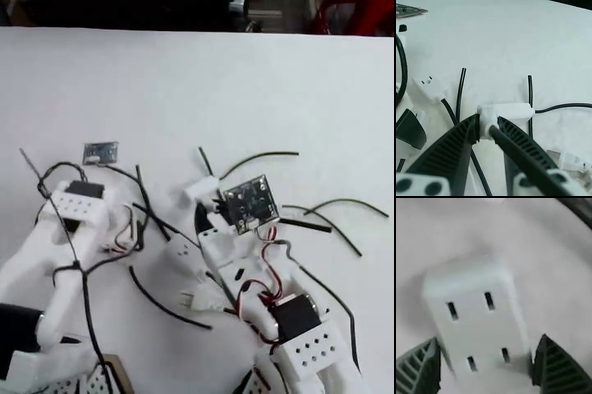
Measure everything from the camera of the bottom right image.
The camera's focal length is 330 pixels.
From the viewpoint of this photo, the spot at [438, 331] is 5 inches away.
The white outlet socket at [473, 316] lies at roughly 4 inches from the camera.
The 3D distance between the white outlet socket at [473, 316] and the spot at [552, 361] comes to 1 inch.
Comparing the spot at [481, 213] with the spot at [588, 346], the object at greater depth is the spot at [588, 346].
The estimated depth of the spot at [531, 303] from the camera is 5 inches.
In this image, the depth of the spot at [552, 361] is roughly 4 inches.
